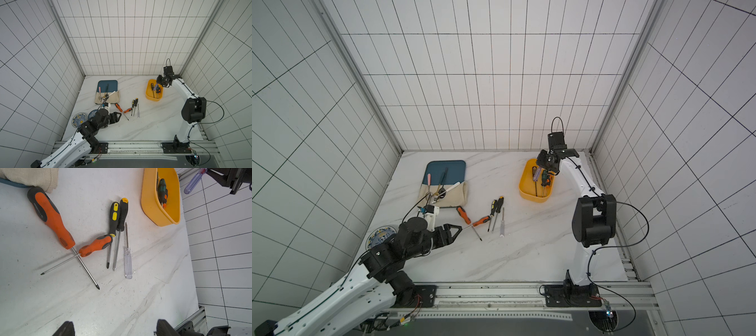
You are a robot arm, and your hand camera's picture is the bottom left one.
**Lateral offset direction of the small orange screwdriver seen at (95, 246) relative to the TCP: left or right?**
left

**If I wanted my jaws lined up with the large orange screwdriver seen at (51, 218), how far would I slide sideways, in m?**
0.093 m to the left

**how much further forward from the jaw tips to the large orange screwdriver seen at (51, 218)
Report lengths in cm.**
about 13.6 cm

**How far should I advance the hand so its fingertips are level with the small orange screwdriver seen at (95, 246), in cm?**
about 16.6 cm

